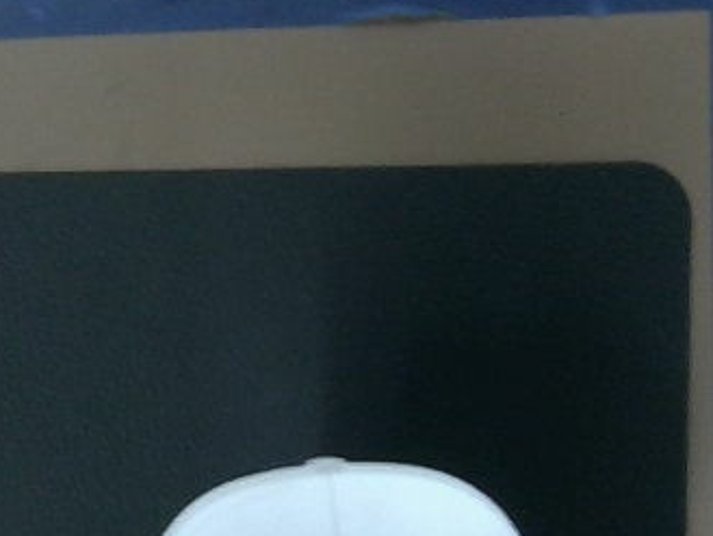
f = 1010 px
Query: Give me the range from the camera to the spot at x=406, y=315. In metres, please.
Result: 0.201 metres or so.
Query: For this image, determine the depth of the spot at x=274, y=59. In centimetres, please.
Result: About 20.0 centimetres.
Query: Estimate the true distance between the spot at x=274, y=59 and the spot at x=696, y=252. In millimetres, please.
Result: About 92 millimetres, straight-line.
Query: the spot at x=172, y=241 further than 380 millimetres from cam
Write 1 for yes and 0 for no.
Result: 0
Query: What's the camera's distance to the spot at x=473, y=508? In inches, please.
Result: I'd estimate 5.5 inches.
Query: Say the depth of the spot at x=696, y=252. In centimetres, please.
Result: 20.7 centimetres, roughly.
